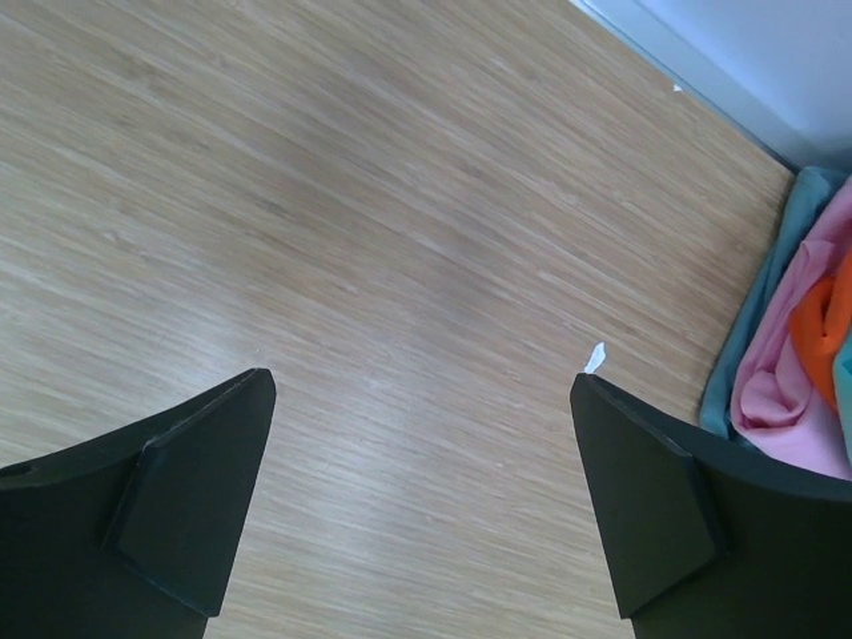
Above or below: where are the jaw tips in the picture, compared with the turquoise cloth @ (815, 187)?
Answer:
below
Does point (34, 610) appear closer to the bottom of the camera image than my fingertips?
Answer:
yes
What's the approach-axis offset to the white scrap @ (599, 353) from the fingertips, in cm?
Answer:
12.8 centimetres
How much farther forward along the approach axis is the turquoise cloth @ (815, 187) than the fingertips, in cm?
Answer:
22.5 centimetres
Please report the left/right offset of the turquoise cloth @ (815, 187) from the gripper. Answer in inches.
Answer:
10.9 inches to the right
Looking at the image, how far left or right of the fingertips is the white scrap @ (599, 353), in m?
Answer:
0.119 metres to the right
